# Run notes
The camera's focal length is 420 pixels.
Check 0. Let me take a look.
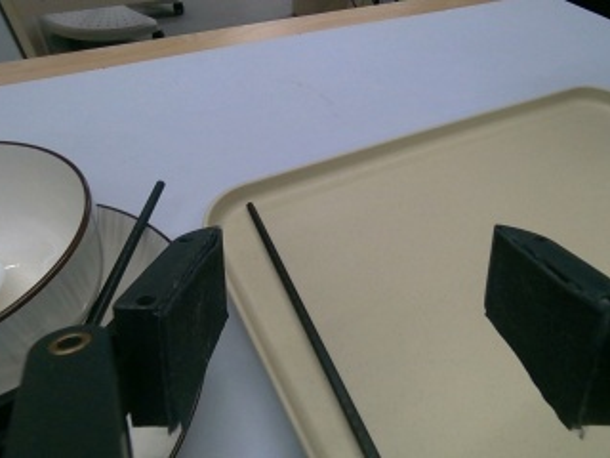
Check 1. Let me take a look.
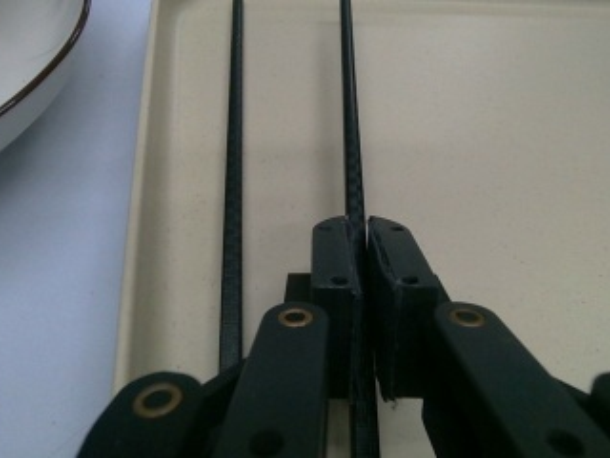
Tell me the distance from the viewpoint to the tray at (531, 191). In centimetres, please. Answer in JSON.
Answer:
{"answer_cm": 14.0}
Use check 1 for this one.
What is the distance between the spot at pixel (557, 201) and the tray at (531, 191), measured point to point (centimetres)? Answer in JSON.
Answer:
{"answer_cm": 0.9}
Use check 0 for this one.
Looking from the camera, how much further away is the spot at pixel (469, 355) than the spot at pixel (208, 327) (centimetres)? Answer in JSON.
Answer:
{"answer_cm": 10.8}
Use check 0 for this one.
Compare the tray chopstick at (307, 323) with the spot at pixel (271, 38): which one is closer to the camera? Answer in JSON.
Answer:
{"answer": "tray chopstick at (307, 323)"}
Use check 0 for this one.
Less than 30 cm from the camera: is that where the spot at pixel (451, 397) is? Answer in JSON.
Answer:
{"answer": true}
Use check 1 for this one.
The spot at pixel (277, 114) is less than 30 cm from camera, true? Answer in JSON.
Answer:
{"answer": true}
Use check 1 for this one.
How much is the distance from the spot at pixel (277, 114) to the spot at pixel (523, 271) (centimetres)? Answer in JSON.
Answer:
{"answer_cm": 9.7}
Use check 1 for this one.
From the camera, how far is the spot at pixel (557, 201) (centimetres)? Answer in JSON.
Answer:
{"answer_cm": 13.9}
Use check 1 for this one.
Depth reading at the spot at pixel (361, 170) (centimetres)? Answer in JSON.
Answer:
{"answer_cm": 11.8}
